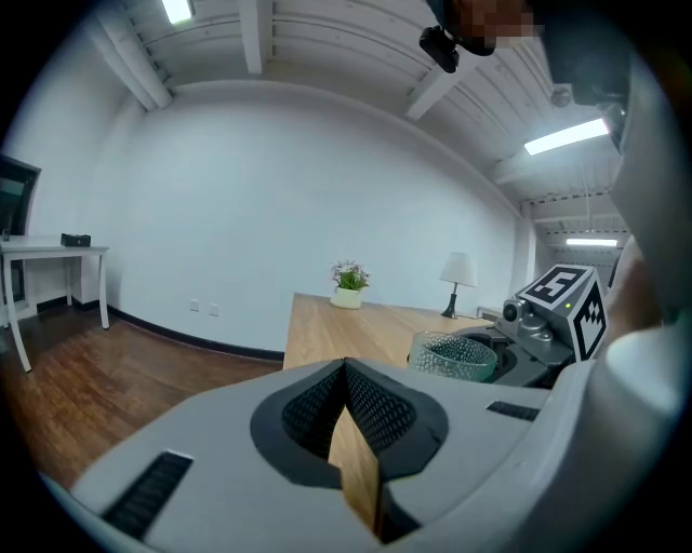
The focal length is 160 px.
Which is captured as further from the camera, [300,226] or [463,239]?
[463,239]

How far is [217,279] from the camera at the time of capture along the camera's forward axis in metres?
1.12

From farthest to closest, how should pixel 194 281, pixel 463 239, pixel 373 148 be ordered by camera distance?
pixel 463 239 > pixel 373 148 > pixel 194 281

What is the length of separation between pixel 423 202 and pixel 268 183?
144.2cm

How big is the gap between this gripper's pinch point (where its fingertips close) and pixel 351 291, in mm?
521

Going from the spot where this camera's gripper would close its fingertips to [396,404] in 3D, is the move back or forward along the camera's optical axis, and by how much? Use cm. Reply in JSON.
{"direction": "back", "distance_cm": 4.7}

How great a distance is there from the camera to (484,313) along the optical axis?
1743 mm

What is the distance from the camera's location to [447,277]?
0.77 metres

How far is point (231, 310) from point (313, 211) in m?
1.06

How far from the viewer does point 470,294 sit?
69.42 inches

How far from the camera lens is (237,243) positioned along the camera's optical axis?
1.14 m

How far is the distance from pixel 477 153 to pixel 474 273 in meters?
2.04

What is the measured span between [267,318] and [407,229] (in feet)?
4.85

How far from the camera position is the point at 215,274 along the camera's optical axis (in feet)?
3.66

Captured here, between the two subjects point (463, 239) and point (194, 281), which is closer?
point (194, 281)

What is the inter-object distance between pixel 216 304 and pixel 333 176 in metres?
1.45

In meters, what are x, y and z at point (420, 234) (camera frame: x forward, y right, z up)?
(1.498, 0.756, 0.369)

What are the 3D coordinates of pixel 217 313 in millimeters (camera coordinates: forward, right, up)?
(1145, -1050, -349)

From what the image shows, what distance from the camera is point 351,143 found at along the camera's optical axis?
1.25 m

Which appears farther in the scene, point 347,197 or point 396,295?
point 396,295

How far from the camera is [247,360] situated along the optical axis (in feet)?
3.83

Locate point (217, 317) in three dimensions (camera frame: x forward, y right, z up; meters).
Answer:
(1.147, -1.055, -0.378)

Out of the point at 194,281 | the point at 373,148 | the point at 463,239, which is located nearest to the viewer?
the point at 194,281

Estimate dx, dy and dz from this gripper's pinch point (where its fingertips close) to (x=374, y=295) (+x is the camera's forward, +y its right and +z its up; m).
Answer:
(1.340, 0.275, -0.157)

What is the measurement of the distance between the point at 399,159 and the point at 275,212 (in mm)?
1276

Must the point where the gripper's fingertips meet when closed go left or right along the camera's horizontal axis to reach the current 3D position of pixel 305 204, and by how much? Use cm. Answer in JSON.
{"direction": "left", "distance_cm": 31.2}

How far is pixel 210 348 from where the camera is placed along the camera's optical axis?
1.12 metres
